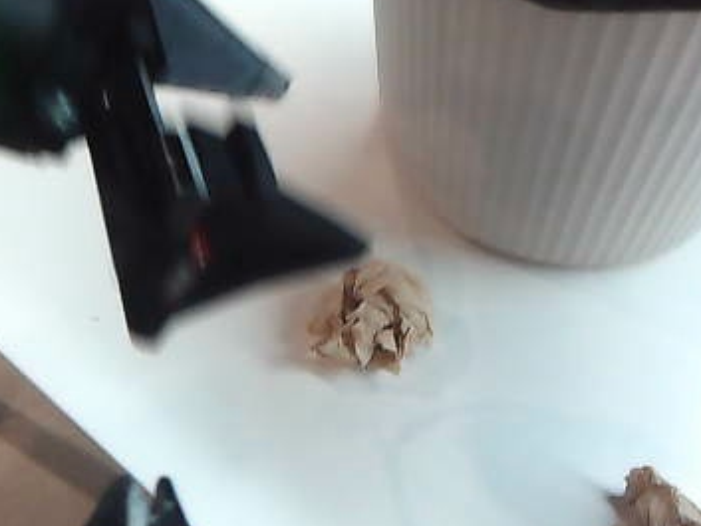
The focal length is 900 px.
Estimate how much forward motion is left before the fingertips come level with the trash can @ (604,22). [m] roughly 0.227 metres
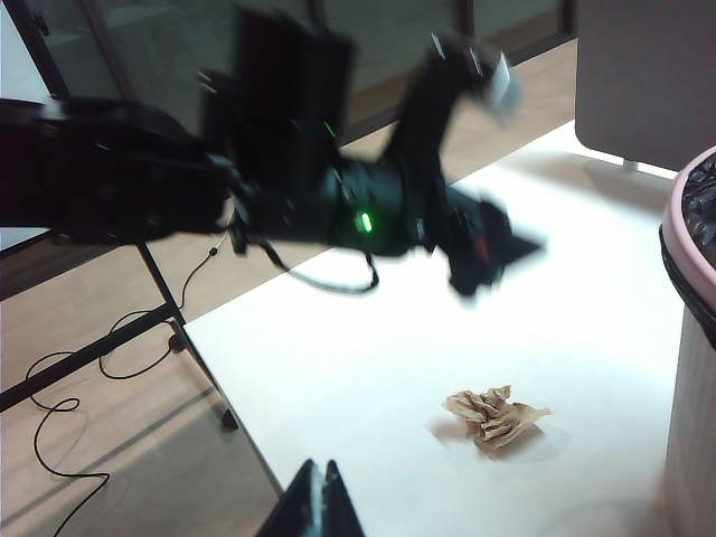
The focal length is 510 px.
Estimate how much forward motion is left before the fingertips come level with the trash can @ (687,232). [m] roughly 0.170 metres
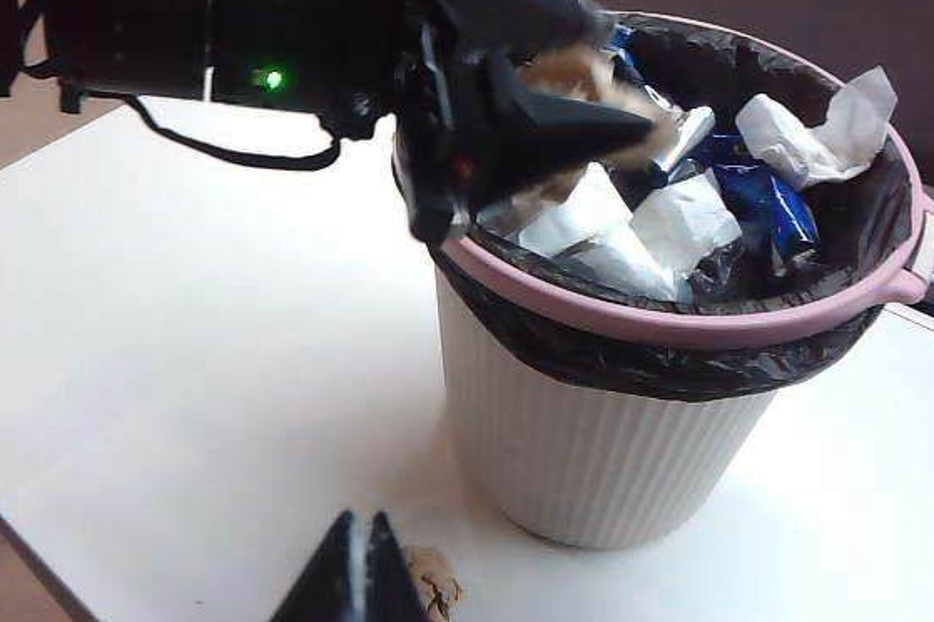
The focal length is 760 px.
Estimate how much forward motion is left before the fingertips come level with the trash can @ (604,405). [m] roughly 0.199 metres
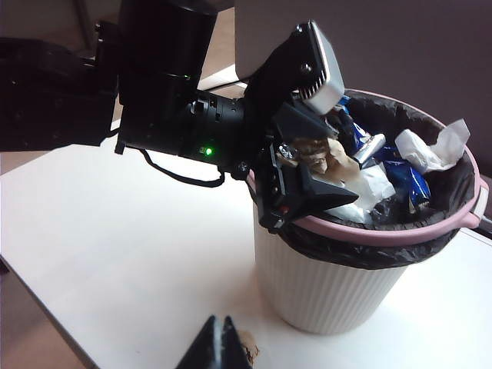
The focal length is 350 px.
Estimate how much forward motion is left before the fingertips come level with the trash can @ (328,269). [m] roughly 0.197 metres
